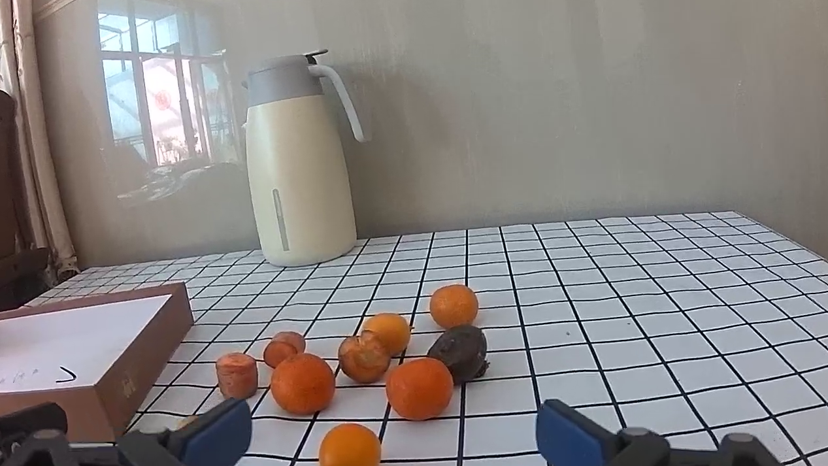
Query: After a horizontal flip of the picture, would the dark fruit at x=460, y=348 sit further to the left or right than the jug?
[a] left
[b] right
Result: a
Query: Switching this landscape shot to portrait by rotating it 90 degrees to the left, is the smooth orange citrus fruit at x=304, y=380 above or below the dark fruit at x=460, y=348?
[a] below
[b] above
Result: a
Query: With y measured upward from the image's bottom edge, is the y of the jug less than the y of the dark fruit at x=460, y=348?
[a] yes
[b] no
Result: b
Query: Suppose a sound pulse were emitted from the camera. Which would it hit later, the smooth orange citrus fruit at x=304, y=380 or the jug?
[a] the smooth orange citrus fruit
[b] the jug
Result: b
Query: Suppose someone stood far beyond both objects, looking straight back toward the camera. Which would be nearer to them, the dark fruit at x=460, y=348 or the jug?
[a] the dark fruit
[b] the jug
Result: b
